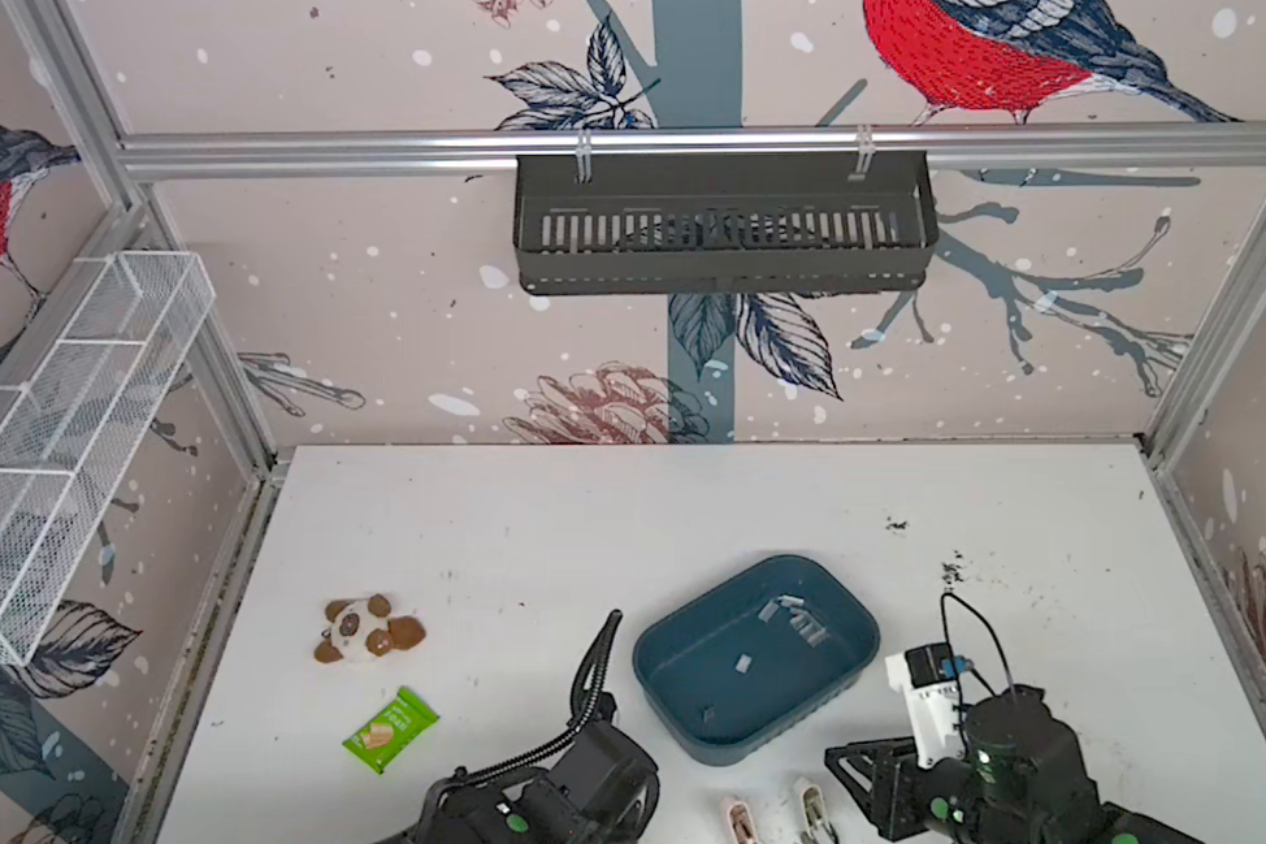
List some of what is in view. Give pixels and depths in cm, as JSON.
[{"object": "teal plastic tray", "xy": [766, 646], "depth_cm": 104.1}, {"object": "staples strip in tray", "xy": [794, 609], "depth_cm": 106.3}]
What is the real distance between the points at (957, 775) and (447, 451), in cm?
79.7
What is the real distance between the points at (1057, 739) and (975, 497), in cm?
60.3
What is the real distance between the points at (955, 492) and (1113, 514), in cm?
19.2
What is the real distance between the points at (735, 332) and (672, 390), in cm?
11.4
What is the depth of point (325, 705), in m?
1.012
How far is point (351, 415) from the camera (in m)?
1.237
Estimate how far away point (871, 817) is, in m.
0.740
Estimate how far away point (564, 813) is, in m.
0.664
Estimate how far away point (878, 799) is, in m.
0.736
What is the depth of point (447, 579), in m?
1.112
